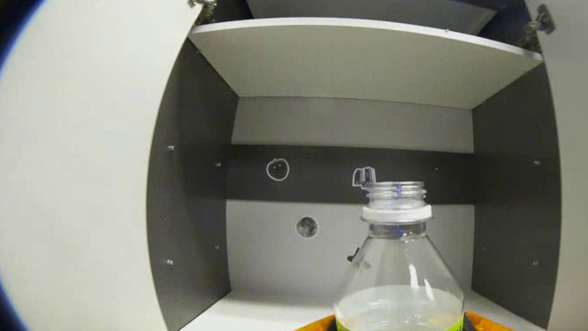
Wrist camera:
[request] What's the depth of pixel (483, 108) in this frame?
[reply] ~45.9 centimeters.
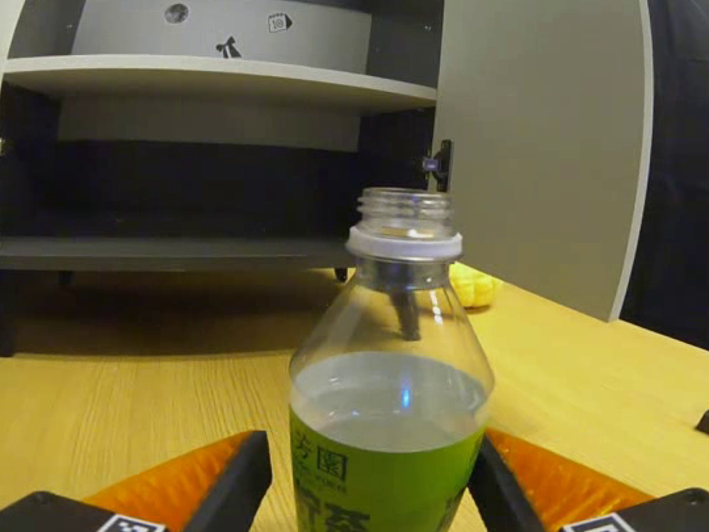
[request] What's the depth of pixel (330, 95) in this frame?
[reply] ~45.9 centimeters.
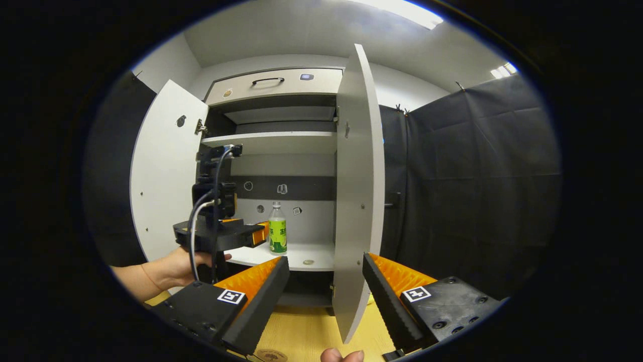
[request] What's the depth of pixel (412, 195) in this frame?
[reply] ~103.2 centimeters.
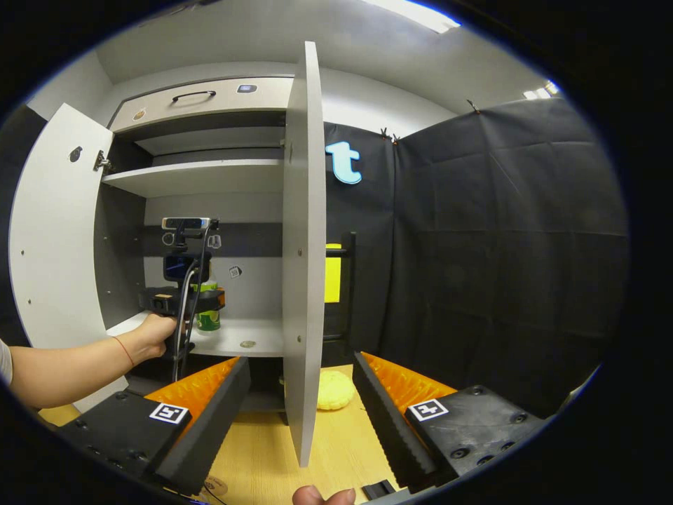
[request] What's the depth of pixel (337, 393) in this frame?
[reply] ~59.8 centimeters.
